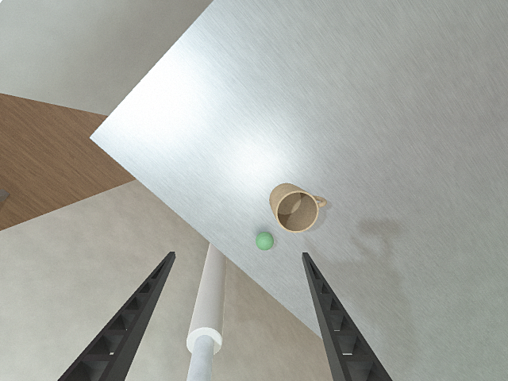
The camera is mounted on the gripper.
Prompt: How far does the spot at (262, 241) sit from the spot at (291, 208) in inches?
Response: 4.1

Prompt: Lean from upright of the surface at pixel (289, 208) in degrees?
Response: 89

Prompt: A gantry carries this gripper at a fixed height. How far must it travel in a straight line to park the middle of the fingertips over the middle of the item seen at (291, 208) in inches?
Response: 5.2

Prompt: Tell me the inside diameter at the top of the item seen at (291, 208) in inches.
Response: 3.1

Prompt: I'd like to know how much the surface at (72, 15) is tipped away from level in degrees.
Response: 90

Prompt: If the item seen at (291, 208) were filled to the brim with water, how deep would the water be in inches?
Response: 3.8

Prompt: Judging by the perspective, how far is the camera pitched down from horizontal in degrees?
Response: 77

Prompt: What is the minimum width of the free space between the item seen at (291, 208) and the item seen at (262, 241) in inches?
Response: 1.7

